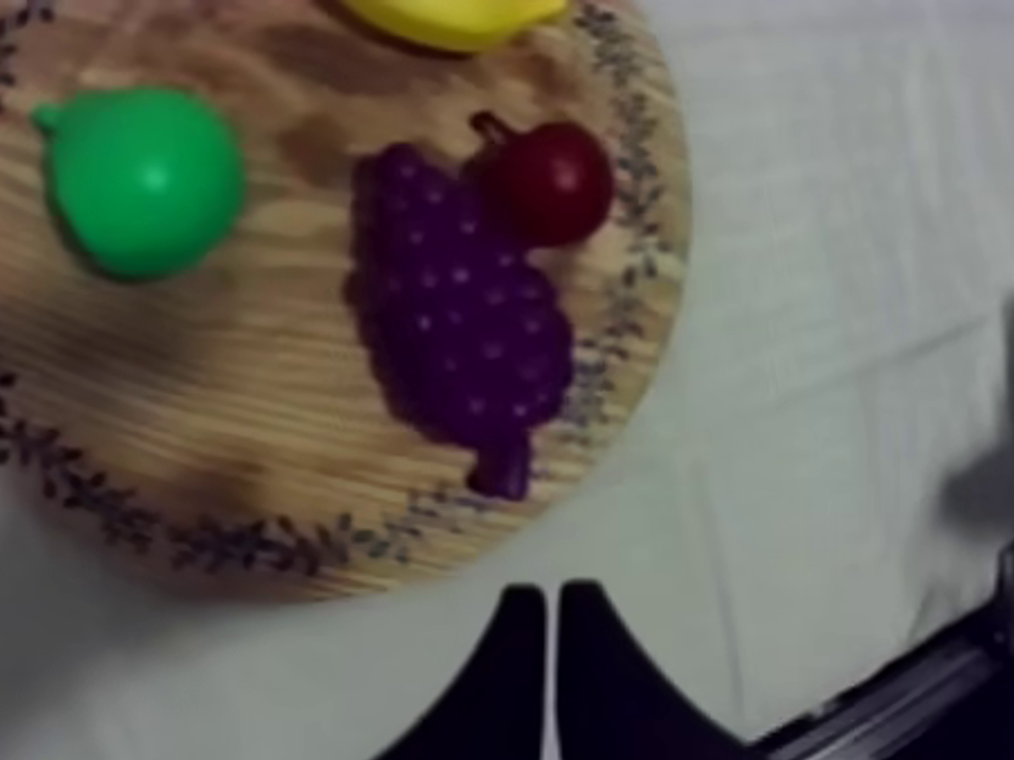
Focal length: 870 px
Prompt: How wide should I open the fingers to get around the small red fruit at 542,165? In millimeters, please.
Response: 50mm

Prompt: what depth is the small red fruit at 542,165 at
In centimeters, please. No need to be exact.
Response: 31cm

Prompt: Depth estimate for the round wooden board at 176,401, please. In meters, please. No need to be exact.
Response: 0.32m

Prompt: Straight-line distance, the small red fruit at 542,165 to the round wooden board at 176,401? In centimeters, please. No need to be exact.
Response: 17cm

